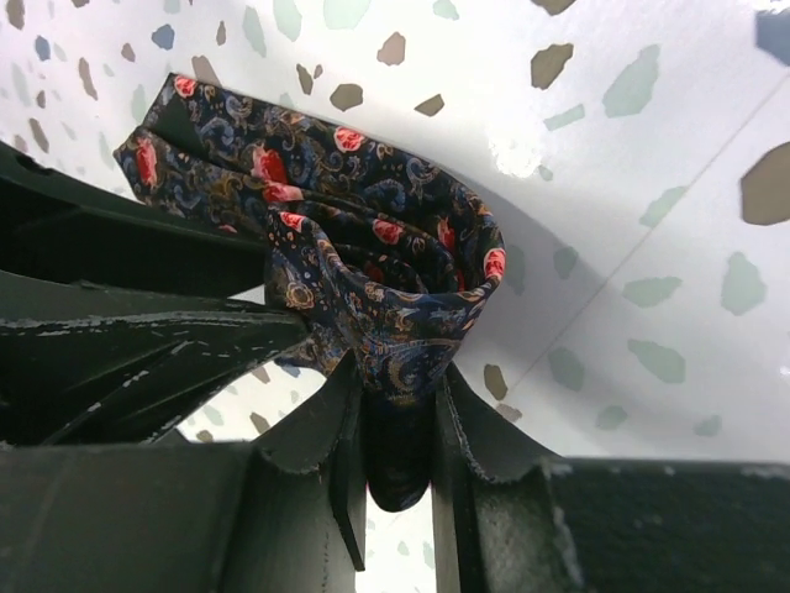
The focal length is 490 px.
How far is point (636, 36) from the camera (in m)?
0.11
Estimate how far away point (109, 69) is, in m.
0.23
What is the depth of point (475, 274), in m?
0.12
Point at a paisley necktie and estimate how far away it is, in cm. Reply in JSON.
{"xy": [385, 250], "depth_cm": 15.7}
